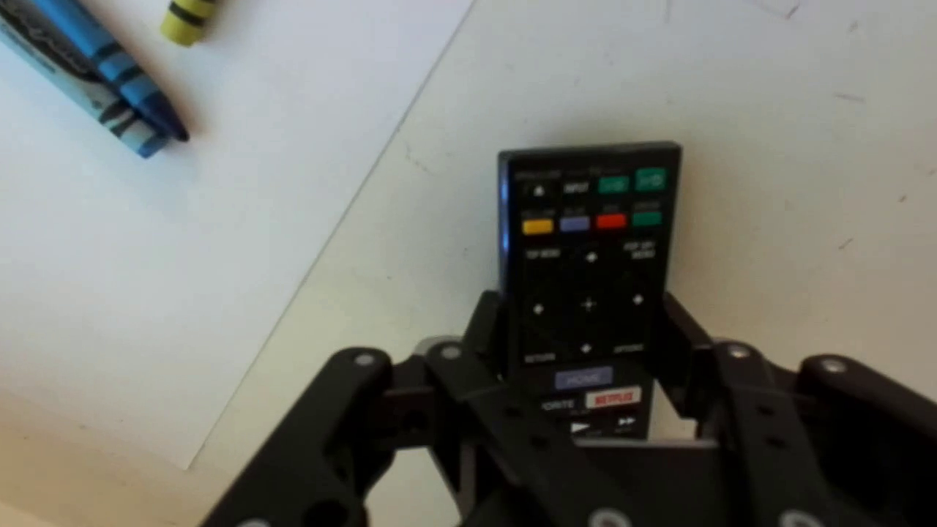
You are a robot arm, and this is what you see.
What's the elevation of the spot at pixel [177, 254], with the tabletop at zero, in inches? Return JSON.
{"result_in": 0.0}
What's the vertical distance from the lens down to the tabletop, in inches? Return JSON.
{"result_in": 5.8}
